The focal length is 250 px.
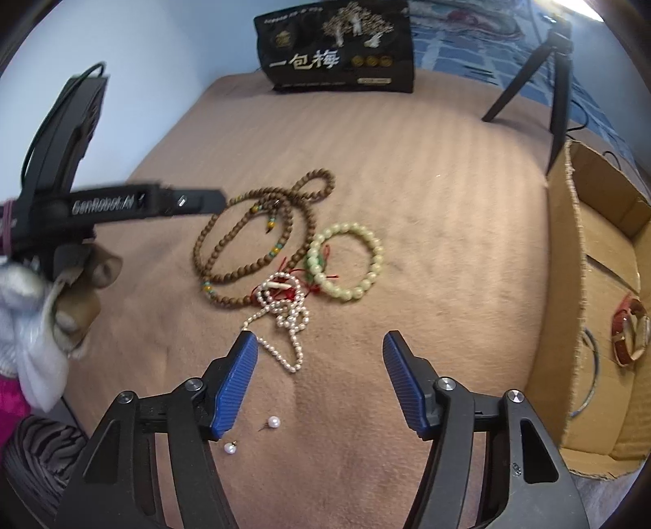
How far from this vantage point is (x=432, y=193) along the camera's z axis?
19.6 cm

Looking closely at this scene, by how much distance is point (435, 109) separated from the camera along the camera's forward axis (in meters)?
0.251

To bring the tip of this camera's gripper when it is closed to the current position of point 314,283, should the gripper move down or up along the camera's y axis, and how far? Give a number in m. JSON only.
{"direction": "up", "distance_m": 0.027}

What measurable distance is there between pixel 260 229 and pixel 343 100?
0.233 m

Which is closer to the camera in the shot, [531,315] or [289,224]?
[531,315]

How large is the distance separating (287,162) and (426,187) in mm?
149

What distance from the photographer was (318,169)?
0.238 metres

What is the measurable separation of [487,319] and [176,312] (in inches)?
10.16

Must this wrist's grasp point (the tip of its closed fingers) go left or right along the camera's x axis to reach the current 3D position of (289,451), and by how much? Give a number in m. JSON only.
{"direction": "left", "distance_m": 0.022}

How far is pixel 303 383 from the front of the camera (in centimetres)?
15.6

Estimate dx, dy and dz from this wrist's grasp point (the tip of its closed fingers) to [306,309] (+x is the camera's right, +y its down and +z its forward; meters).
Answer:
(-0.011, -0.008, 0.048)

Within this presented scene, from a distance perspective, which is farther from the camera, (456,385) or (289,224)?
(289,224)

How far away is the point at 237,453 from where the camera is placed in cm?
14.1

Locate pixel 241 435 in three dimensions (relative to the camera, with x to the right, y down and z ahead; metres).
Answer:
(-0.057, 0.120, 0.147)

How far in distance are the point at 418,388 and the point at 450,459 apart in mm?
32

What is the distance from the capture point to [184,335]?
0.193 m

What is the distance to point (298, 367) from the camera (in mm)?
160

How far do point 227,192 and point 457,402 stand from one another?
27.5 centimetres

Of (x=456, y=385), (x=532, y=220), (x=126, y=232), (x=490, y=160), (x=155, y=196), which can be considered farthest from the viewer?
(x=126, y=232)

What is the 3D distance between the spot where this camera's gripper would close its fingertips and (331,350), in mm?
37

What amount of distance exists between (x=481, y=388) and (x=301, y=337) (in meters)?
0.130

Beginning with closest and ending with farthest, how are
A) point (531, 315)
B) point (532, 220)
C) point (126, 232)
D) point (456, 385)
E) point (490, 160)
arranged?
point (456, 385) < point (531, 315) < point (532, 220) < point (490, 160) < point (126, 232)

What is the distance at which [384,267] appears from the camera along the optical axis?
0.178m

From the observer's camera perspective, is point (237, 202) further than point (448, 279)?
Yes

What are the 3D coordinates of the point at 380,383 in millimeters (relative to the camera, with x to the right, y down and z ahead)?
(38, 72, 145)

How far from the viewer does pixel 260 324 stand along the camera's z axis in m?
0.181

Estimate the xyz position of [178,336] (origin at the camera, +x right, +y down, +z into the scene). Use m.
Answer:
(-0.129, 0.060, 0.195)
